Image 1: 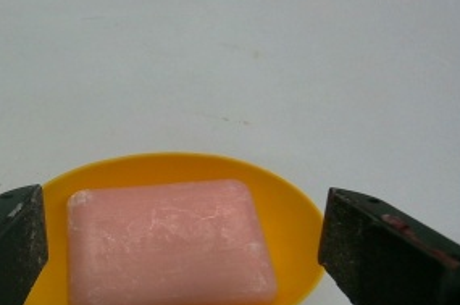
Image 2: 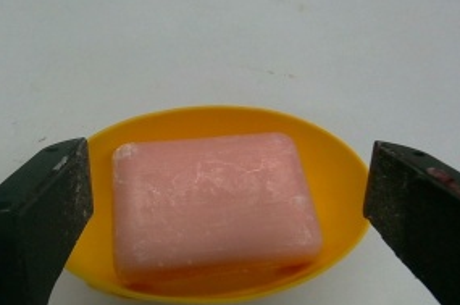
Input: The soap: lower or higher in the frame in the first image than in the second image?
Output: lower
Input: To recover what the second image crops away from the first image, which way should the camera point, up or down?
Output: up
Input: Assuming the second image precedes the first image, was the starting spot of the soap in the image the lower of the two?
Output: no
